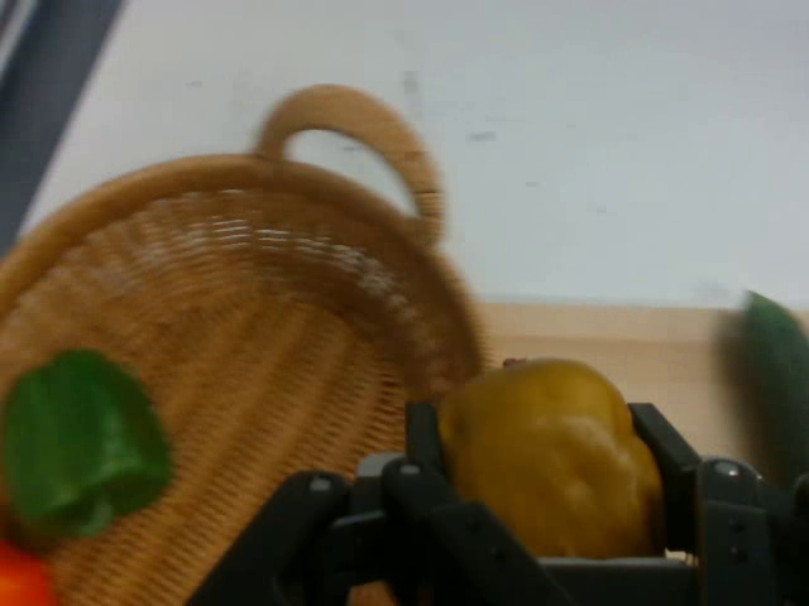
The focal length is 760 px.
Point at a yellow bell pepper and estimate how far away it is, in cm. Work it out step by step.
Pixel: (550, 456)
Edges: (448, 469), (650, 452)
Span in pixels = √((650 − 448)² + (469 − 452)²) = 203 px
True span ≈ 4.0 cm
Distance from the camera = focal length × true span ÷ span in pixels = 760 × 4.0 ÷ 203 = 15.0 cm
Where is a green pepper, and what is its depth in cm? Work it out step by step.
Pixel: (80, 442)
Edges: (37, 367), (113, 520)
Span in pixels = √((113 − 37)² + (520 − 367)²) = 171 px
True span ≈ 8.2 cm
Distance from the camera = focal length × true span ÷ span in pixels = 760 × 8.2 ÷ 171 = 36.4 cm
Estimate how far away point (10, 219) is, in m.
0.489
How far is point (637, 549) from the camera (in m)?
0.139
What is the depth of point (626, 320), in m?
0.439
